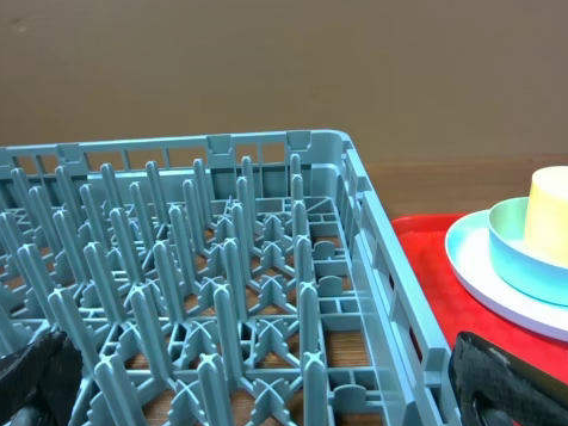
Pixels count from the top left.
The 3D distance between pixel (411, 103) and pixel (415, 263) comes to 29 cm.
The 3D distance between pixel (471, 366) and pixel (493, 91) comes to 59 cm.
The 3D distance between pixel (358, 363) and pixel (442, 146) comes to 43 cm.
The range from the camera to pixel (493, 91) is 58 cm.
Pixel (144, 158) appears at a camera distance of 49 cm.
Between pixel (411, 103) and pixel (358, 363), the one that lies farther from the camera is pixel (411, 103).
As far as I can tell, pixel (442, 146) is 61 cm from the camera.
